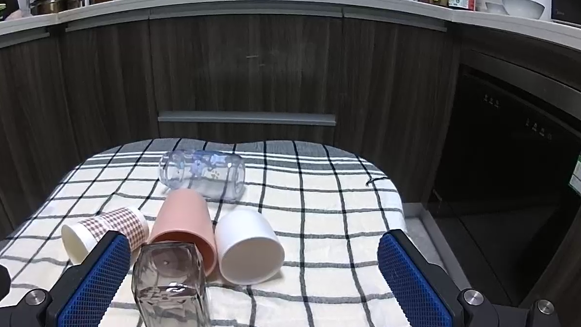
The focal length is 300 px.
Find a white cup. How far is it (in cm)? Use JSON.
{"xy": [250, 253], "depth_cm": 28.5}
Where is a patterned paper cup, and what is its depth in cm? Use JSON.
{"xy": [79, 238], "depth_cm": 26.2}
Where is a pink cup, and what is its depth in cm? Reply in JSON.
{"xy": [182, 220], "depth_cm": 29.4}
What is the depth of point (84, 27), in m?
0.857
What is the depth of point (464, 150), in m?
0.763
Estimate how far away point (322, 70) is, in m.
0.875
